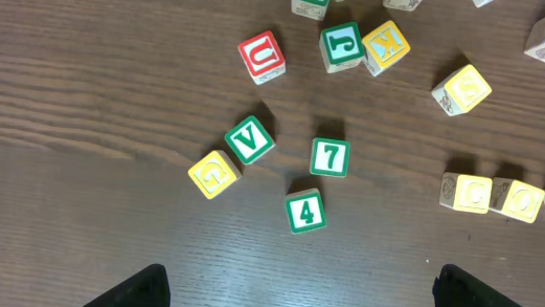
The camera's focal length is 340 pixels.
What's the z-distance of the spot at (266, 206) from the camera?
about 31.2 centimeters

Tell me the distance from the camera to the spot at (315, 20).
about 30.9 centimeters

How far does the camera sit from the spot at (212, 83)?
about 31.5 centimeters

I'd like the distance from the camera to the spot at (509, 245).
about 29.6 centimeters

